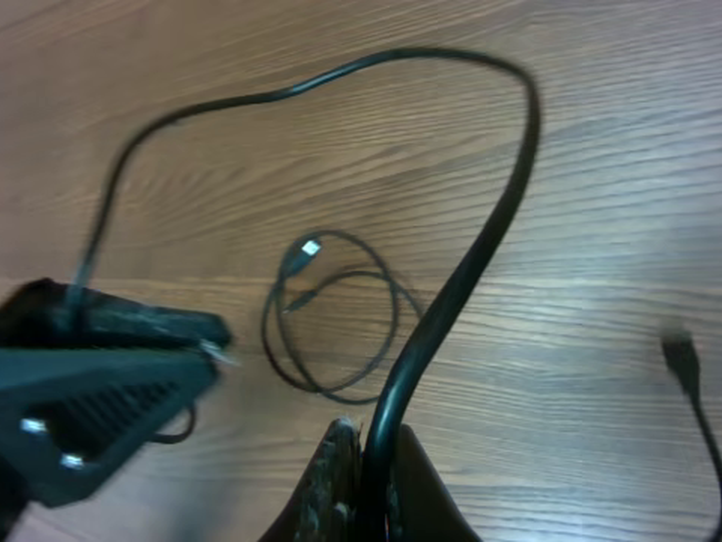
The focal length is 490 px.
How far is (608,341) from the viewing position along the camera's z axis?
357mm

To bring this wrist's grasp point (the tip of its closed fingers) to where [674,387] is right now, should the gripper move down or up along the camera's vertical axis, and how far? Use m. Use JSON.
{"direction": "down", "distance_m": 0.049}

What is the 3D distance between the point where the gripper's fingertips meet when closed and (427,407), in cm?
35.0

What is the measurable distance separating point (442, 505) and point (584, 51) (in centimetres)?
38.9

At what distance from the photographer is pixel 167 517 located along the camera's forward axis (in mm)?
602

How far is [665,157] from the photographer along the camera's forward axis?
1.099 feet

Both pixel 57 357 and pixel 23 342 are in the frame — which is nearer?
pixel 57 357

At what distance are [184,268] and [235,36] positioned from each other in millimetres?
264

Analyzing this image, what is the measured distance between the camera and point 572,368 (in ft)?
1.214

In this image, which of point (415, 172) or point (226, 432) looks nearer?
point (415, 172)

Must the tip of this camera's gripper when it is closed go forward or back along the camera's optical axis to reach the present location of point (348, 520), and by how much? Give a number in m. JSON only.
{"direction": "back", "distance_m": 0.031}

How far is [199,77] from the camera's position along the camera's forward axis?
1.834ft

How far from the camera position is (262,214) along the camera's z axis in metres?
0.517

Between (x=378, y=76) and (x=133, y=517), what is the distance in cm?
60.9

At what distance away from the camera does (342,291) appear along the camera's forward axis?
0.471 meters

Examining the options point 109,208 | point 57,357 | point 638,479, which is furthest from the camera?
point 109,208

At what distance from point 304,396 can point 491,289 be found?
221 millimetres

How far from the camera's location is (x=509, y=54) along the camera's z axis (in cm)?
38.7

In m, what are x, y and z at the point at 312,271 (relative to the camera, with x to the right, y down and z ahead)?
(-0.048, 0.001, 0.487)

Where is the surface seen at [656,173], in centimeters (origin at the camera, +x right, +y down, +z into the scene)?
(21.3, -7.0, 33.8)

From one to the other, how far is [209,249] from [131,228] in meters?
0.136

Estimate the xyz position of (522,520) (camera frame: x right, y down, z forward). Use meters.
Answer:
(0.133, 0.204, 0.392)

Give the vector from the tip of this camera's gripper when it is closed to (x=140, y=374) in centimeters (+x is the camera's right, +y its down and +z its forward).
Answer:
(-8.2, 0.2, 8.0)

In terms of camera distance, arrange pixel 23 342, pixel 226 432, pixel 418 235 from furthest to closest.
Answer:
pixel 226 432 > pixel 418 235 > pixel 23 342

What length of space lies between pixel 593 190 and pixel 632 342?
0.117m

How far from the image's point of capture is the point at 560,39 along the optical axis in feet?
1.208

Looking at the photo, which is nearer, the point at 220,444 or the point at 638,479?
the point at 638,479
